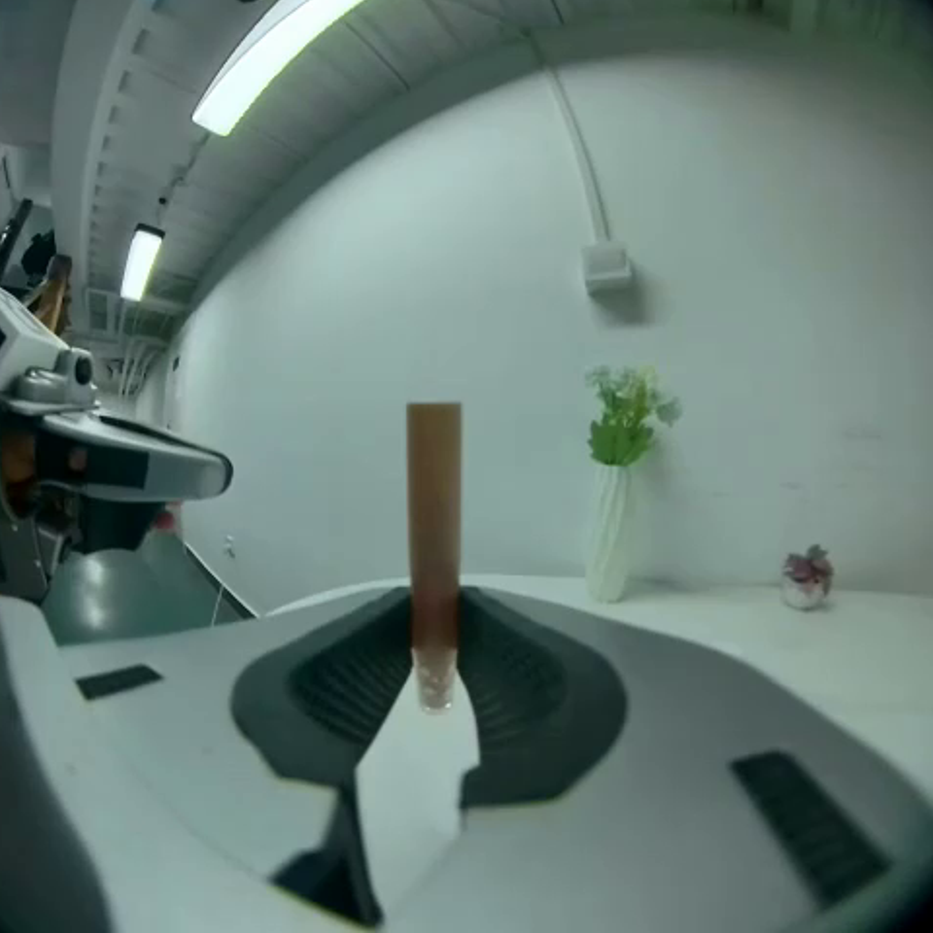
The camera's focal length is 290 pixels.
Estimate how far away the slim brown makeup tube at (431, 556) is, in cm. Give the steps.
Actual span ≈ 1.7 cm
Edges: (409, 556), (459, 556)
Span in the image = 459 − 409 = 50 px
Distance from the camera = focal length × actual span ÷ span in the image = 290 × 1.7 ÷ 50 = 9.9 cm
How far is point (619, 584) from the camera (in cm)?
38.1
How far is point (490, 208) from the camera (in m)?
0.620
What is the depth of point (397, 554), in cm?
73.8
